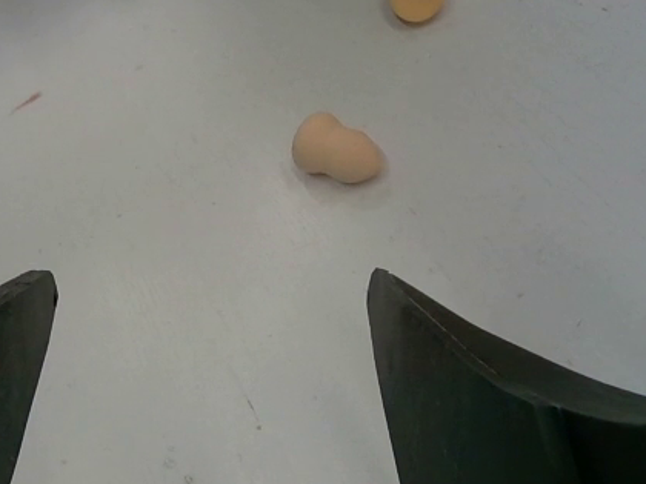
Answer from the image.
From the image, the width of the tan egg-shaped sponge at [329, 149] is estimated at 31 millimetres.
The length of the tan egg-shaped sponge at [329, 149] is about 55 millimetres.
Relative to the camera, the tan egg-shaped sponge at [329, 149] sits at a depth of 369 millimetres.
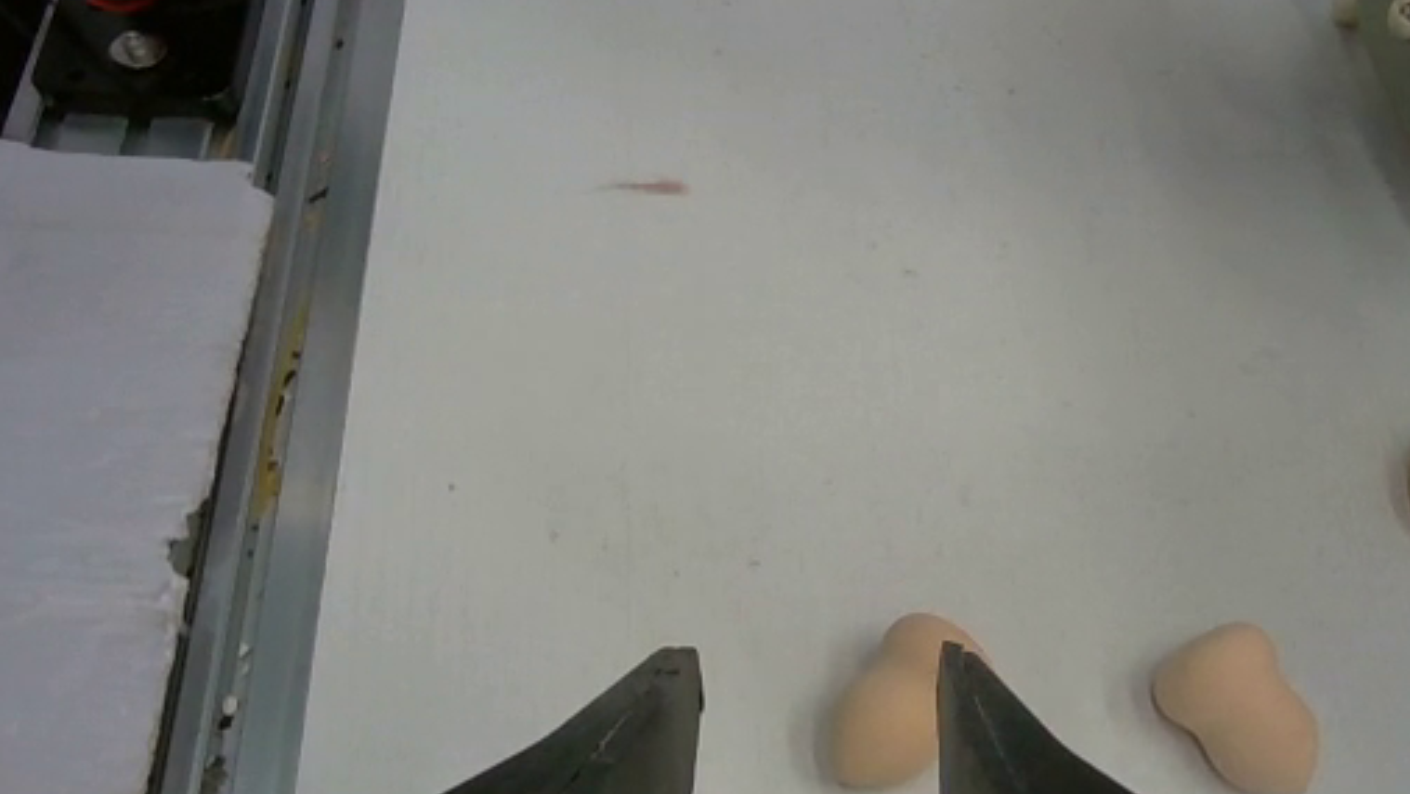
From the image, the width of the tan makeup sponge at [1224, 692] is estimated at 33 millimetres.
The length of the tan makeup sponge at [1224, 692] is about 55 millimetres.
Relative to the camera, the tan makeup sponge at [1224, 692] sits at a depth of 328 millimetres.
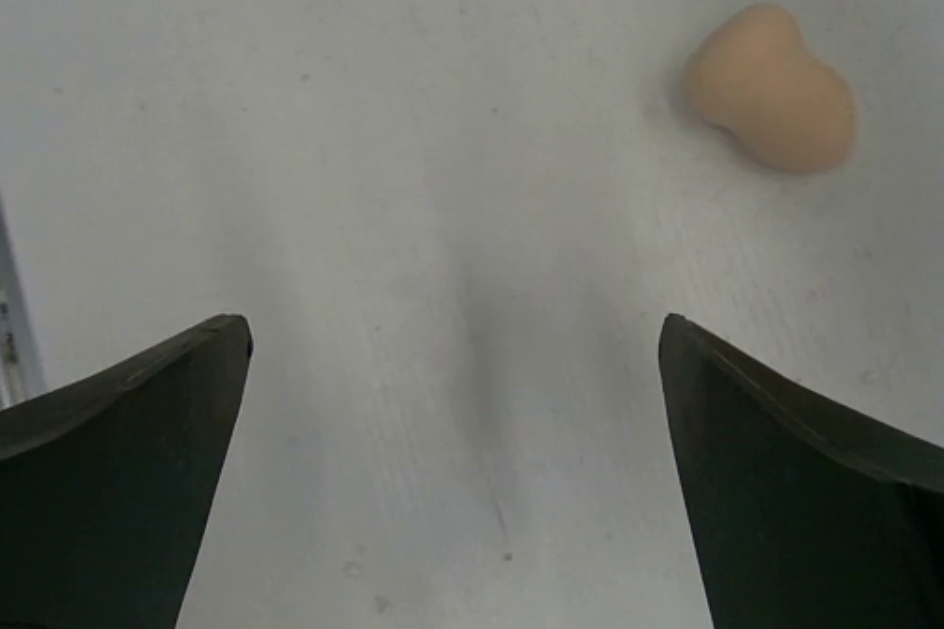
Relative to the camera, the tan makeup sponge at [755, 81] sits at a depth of 211 millimetres.
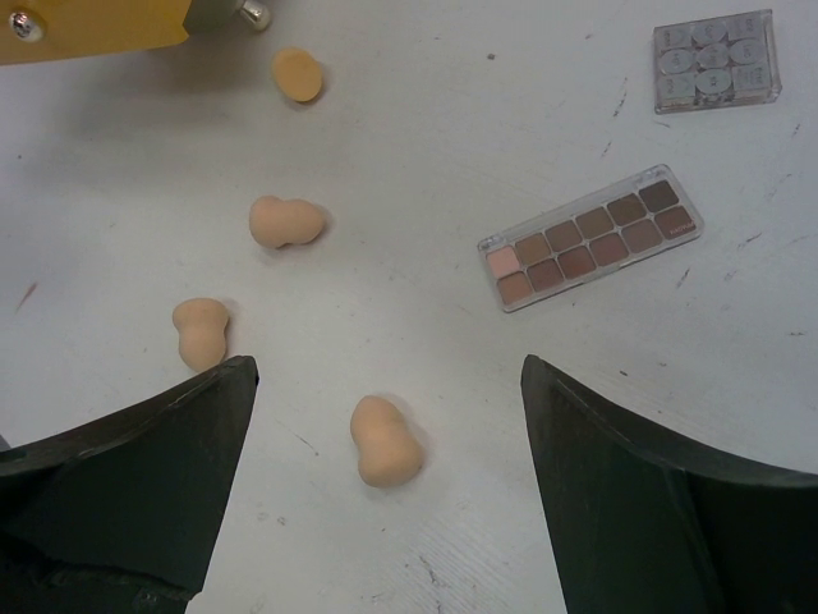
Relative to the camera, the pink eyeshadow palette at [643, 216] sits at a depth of 314 millimetres.
